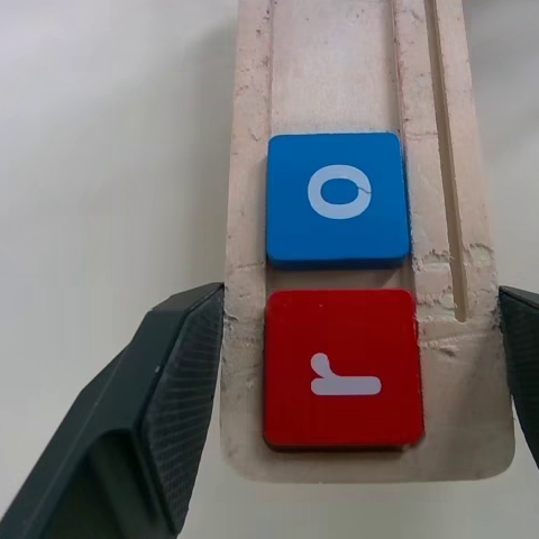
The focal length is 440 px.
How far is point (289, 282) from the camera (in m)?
0.101
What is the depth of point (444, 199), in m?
0.105
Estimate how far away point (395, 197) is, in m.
0.103
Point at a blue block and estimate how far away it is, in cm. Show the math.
Location: (336, 204)
Opposite edges: (266, 202), (406, 199)
Size in the image = sqrt((406 - 266)^2 + (202 - 199)^2) = 140 px
Real size ≈ 3.2 cm
Distance = focal length * real size / size in the image = 440 * 3.2 / 140 = 10.1 cm
